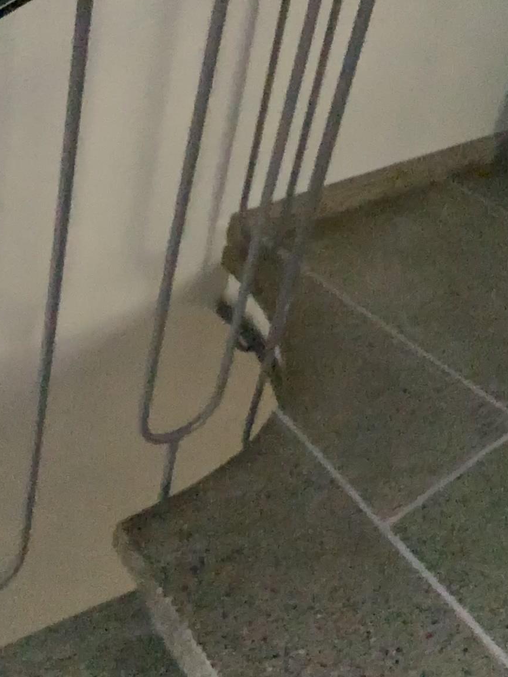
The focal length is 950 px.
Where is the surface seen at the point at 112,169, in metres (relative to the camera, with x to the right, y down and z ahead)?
(-0.25, -0.30, 1.68)

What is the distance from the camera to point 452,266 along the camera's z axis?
2.10 meters

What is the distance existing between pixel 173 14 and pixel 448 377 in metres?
0.81

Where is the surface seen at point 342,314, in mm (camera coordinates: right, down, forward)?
(170, -46, 1839)

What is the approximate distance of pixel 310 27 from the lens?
1336 mm

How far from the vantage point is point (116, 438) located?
6.86 ft

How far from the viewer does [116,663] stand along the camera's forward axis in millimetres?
1356

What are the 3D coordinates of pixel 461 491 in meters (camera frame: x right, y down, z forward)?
(0.33, 0.24, 1.53)

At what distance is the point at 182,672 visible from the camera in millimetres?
1296

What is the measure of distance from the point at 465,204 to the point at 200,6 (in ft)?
3.44

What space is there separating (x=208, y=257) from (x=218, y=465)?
59 centimetres

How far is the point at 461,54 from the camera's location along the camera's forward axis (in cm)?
224

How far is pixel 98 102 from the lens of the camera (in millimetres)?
1583

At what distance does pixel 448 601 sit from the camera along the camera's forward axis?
1338 millimetres

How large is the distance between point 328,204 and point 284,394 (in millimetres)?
685

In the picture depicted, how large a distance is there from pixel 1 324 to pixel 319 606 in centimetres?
77

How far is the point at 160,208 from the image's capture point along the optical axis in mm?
1795
